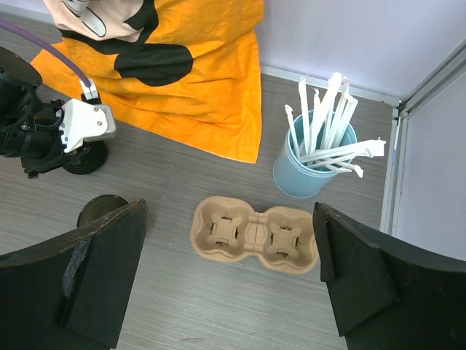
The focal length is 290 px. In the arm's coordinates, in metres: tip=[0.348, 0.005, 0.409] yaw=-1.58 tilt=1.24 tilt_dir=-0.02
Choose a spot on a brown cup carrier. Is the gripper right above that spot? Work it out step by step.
Brown cup carrier: at (228, 232)
Going straight down, the gripper lands at: (228, 258)
Error right in the image ≈ 0.000 m
Error up in the image ≈ 0.047 m
Image right, in the arm's axes = (cos(yaw), sin(yaw)) = (cos(-1.58), sin(-1.58)) = (-0.009, -1.000)
Image up, in the arm's axes = (-sin(yaw), cos(yaw)) = (1.000, -0.009)
Move = error right · image right + error up · image up = 0.000 · (-0.009, -1.000) + 0.047 · (1.000, -0.009) = (0.047, 0.000) m
Goal = tip + move = (0.348, 0.005) + (0.047, 0.000) = (0.395, 0.005) m
Distance to move = √(0.047² + 0.000²) = 0.047 m
Lined up (within 0.02 m)? 0.047 ≥ 0.02, so no
